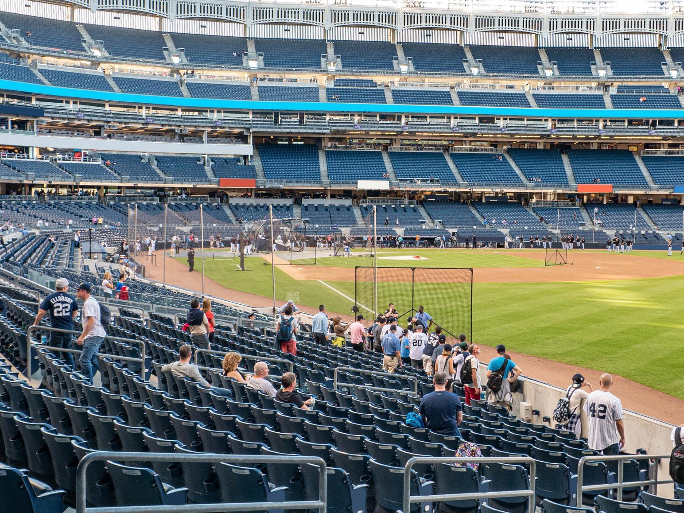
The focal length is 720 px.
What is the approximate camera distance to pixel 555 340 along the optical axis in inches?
845

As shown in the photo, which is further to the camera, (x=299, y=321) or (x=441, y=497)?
(x=299, y=321)

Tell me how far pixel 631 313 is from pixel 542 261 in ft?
83.3

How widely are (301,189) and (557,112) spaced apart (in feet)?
96.2

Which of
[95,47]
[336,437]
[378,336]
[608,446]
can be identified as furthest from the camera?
[95,47]

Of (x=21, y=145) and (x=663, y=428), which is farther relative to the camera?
(x=21, y=145)

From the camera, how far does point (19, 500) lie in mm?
5084

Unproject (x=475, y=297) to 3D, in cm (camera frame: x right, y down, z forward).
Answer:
(601, 183, 3196)

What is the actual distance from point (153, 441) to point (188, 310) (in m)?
15.2

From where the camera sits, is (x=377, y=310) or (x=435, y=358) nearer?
(x=435, y=358)

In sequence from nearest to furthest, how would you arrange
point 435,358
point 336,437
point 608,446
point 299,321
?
point 336,437 < point 608,446 < point 435,358 < point 299,321

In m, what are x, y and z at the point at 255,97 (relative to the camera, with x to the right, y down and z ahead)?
(-9.32, -17.28, 79.14)

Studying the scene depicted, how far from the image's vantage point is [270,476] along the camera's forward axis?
6728mm

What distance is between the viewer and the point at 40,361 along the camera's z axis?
11.5 m

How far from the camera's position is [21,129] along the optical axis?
230 feet

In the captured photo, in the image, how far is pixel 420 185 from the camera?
75509 millimetres

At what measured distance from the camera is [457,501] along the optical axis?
7055 millimetres

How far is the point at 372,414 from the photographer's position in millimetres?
9724

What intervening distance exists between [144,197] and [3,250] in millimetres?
39738

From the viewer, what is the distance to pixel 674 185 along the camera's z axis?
7400cm

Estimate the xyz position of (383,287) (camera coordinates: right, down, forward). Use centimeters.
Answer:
(208, 152, 3548)

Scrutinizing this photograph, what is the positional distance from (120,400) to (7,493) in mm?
3333

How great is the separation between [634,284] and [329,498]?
33.5 m
